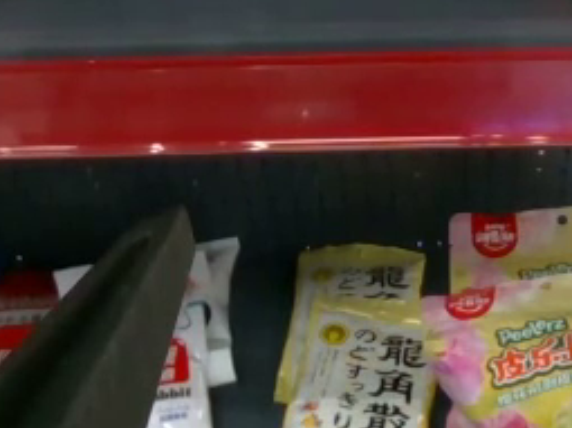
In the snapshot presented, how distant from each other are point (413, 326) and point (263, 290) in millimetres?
177

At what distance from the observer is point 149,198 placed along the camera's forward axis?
814 mm

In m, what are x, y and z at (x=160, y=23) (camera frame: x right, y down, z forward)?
(-0.052, -0.081, 0.335)

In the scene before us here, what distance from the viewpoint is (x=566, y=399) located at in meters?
0.534

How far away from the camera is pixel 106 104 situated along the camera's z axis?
0.325m

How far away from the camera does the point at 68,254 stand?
0.864 metres

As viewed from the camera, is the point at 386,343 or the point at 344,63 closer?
the point at 344,63

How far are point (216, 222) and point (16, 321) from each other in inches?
8.46

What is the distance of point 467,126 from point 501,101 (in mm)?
17

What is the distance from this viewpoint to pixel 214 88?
31.5cm

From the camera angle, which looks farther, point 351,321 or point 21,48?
point 351,321

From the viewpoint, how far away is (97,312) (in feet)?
0.337

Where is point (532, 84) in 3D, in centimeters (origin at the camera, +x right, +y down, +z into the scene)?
(10.1, -5.4, 29.4)

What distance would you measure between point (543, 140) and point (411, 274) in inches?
17.97

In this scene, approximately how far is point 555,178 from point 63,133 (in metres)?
0.561

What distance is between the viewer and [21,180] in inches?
32.31

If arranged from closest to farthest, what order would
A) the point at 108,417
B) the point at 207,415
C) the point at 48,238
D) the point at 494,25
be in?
the point at 108,417, the point at 494,25, the point at 207,415, the point at 48,238

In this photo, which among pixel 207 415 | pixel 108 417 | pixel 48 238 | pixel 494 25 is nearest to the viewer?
pixel 108 417

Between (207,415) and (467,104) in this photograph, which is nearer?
(467,104)

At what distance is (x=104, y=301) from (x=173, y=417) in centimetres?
58.2

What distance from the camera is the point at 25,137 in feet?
1.101

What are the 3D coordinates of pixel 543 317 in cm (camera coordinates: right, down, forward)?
(18.1, 7.3, 49.8)

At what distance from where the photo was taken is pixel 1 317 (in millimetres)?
756
